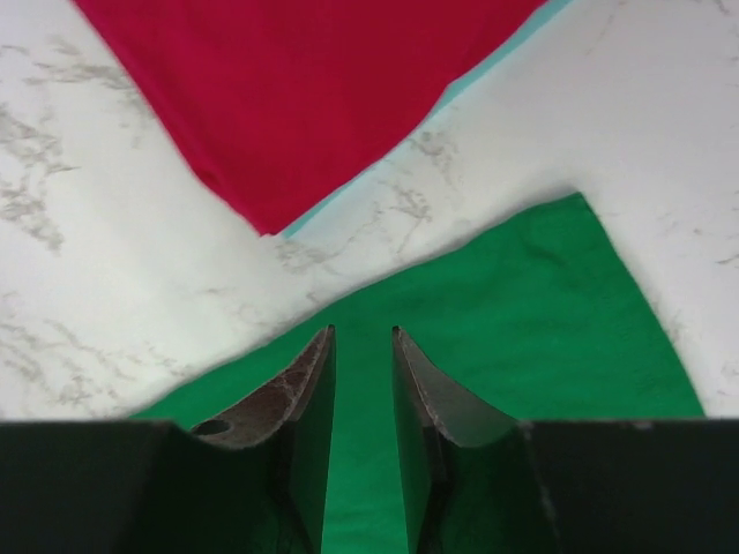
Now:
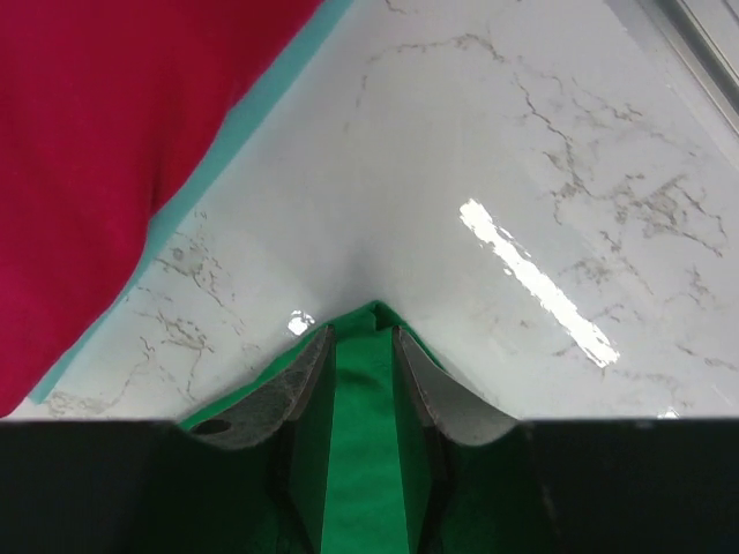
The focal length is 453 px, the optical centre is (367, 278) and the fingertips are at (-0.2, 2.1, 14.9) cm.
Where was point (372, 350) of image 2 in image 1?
[565, 236]
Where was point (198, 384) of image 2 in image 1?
[409, 248]
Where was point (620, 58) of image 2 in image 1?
out of view
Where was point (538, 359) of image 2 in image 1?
[704, 264]
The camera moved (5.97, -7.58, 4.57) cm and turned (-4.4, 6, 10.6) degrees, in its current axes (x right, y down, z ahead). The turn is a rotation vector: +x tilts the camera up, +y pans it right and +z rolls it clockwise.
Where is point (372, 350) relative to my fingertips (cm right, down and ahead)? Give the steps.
Same point in image 1: (565, 236)
Lens distortion: small
Without the rotation = (565, 236) rotated by (4.4, -6, -10.6) degrees = (499, 172)
Shift in y = 172 - 350 = -178 px
Pixels from centre = 172 - 278 = -106 px
Depth = (focal length × move down - pixels from centre × move ahead) / shift = (453 × (-7.58) - (-106) × 4.57) / (-178) = (-3433.74 - (-484.42)) / (-178) = -2949.32 / (-178) = 16.6 cm
Right of the camera = (x - centre x) × depth / focal length = (372 - 367) × 16.6 / 453 = 0.2 cm
Down from the camera = (y - centre y) × depth / focal length = (350 - 278) × 16.6 / 453 = 2.6 cm
Offset = (right, down, depth) - fingertips = (0.2, 2.6, 16.6) - (-0.2, 2.1, 14.9) = (0.4, 0.5, 1.7) cm
Between the fingers? maybe
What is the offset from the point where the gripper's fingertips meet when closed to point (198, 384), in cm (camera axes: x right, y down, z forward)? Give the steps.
Same point in image 1: (409, 248)
Lens distortion: small
Without the rotation = (409, 248) rotated by (4.4, -6, -10.6) degrees = (352, 210)
Shift in y = 210 - 384 = -174 px
Pixels from centre = 210 - 278 = -68 px
Depth = (focal length × move down - pixels from centre × move ahead) / shift = (453 × (-7.58) - (-68) × 4.57) / (-174) = (-3433.74 - (-310.76)) / (-174) = -3122.98 / (-174) = 17.9 cm
Right of the camera = (x - centre x) × depth / focal length = (198 - 367) × 17.9 / 453 = -6.7 cm
Down from the camera = (y - centre y) × depth / focal length = (384 - 278) × 17.9 / 453 = 4.2 cm
Offset = (right, down, depth) - fingertips = (-6.7, 4.2, 17.9) - (-0.2, 2.1, 14.9) = (-6.5, 2.1, 3.0) cm
Between the fingers? no
